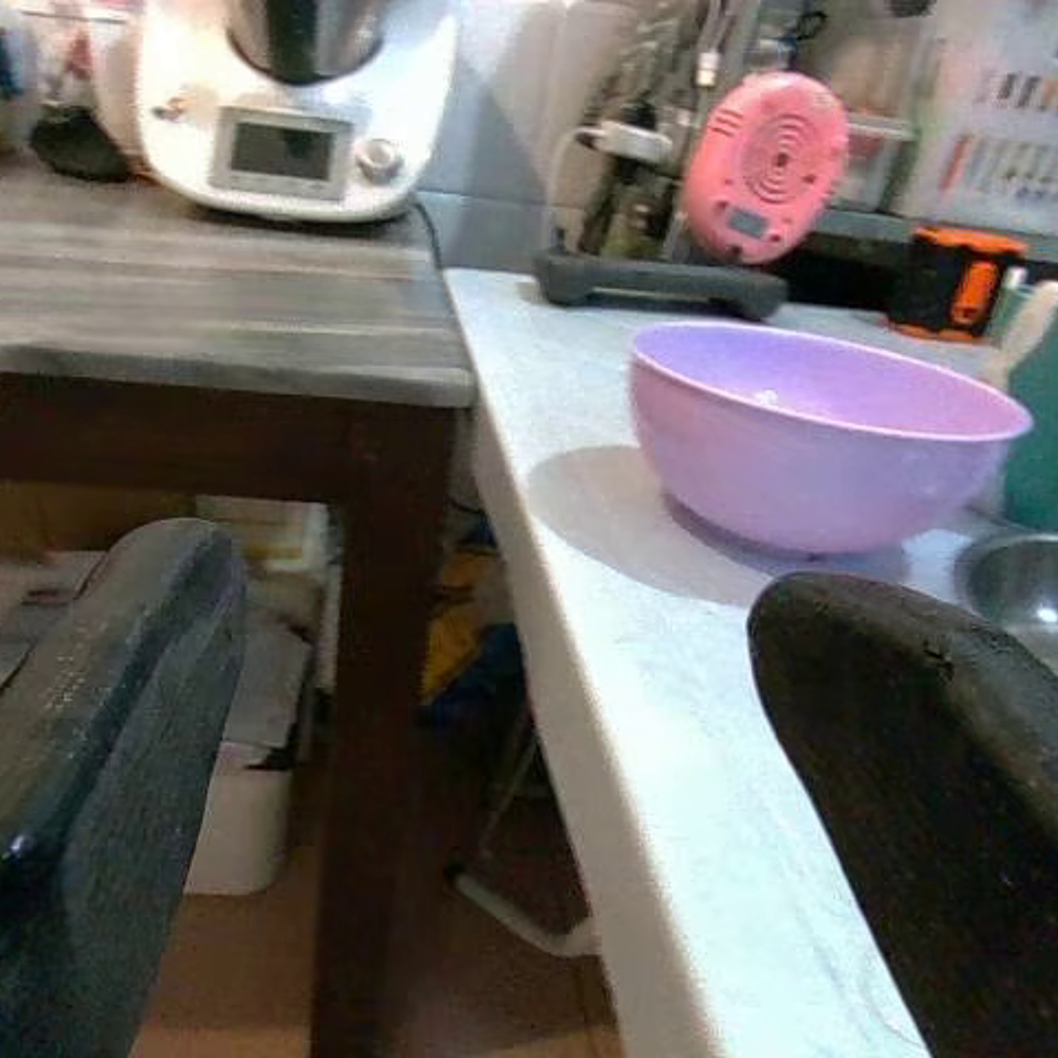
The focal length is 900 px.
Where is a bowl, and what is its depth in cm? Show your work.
Position in the image: (818, 430)
Endpoints: (632, 412), (990, 477)
Size in pixels = √((990 - 632)² + (477 - 412)²) = 364 px
True size ≈ 11.8 cm
Distance = focal length × true size / size in pixels = 900 × 11.8 / 364 = 29.2 cm
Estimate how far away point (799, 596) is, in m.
0.099
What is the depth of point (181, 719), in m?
0.079
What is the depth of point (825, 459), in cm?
27.9
